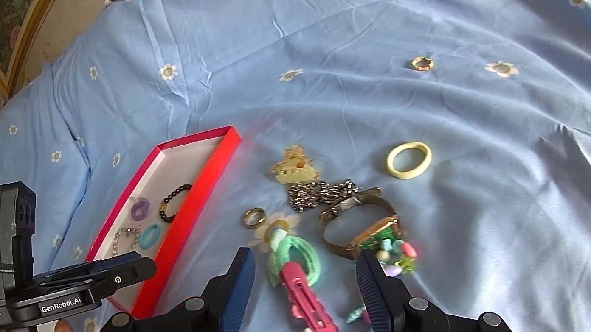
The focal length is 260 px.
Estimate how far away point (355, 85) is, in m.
0.311
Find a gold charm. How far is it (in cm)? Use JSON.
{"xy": [296, 168], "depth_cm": 24.2}
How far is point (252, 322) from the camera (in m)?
0.166
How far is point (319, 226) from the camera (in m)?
0.210
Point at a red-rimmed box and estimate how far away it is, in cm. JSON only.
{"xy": [197, 158], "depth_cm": 39.6}
